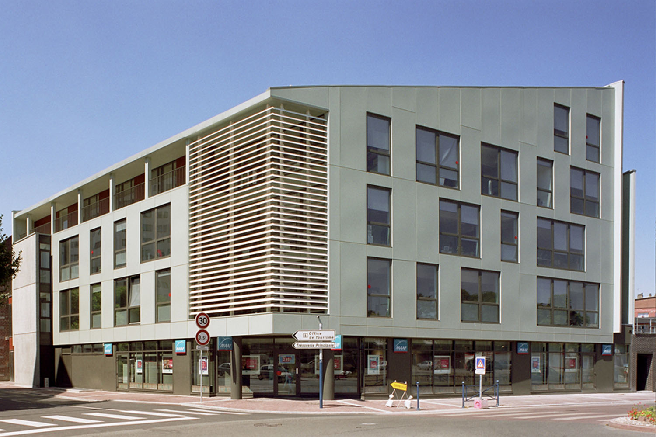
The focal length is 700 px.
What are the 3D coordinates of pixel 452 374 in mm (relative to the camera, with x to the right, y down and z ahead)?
(5547, 6946, 31109)

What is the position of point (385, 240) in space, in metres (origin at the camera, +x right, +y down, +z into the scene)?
(2.39, 0.92, 29.27)

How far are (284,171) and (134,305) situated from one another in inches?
499

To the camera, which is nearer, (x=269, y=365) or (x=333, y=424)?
(x=333, y=424)

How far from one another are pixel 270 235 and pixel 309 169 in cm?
298

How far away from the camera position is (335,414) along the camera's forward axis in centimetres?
2228

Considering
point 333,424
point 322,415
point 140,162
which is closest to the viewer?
point 333,424

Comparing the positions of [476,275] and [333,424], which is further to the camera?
[476,275]

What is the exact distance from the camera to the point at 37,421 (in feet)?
63.1

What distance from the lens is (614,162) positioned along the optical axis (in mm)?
37781

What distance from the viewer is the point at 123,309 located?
35469mm

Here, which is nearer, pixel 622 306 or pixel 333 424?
pixel 333 424

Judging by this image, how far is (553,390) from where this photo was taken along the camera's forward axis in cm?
3438

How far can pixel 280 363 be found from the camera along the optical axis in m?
28.1

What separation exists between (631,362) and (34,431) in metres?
31.9

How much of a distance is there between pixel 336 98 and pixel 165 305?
1237 cm

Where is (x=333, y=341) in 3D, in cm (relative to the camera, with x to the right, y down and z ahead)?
(20, 423, 2405)

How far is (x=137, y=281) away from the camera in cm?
3456

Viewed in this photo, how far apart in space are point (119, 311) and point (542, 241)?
2158 cm

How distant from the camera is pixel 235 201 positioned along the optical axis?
28.5m

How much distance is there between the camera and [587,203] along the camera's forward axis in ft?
121

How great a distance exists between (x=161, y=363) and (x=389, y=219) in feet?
41.9

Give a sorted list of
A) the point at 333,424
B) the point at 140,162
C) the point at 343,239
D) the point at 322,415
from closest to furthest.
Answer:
the point at 333,424 → the point at 322,415 → the point at 343,239 → the point at 140,162
